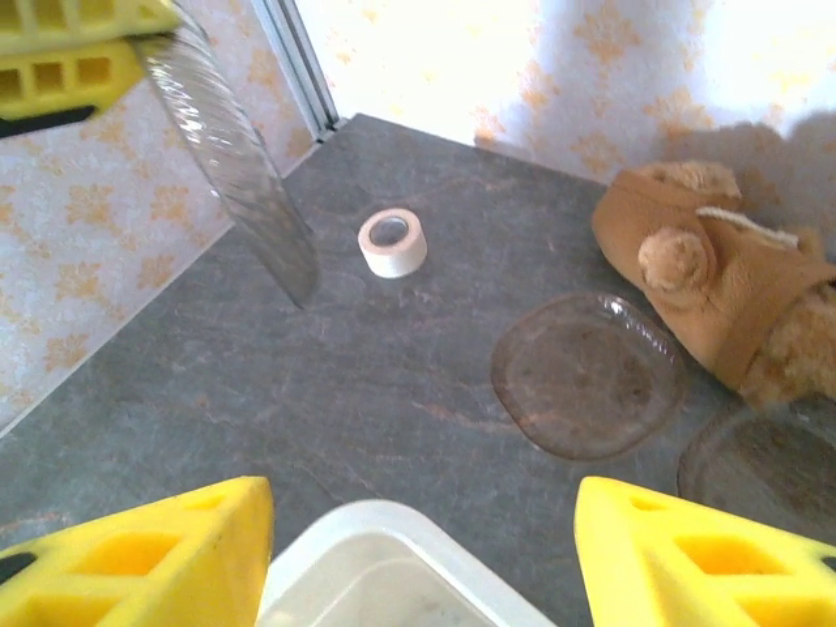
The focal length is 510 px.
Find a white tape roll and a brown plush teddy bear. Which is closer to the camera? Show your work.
White tape roll: pixel (393, 244), depth ≈ 54.2 cm
Brown plush teddy bear: pixel (741, 290), depth ≈ 34.4 cm
Compare the depths: 34.4 < 54.2
Closer to the camera: brown plush teddy bear
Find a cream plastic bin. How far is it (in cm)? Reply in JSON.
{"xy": [372, 564], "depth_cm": 25.1}
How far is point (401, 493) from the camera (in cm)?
41.0
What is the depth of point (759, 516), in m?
0.346
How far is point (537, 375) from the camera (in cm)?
44.2
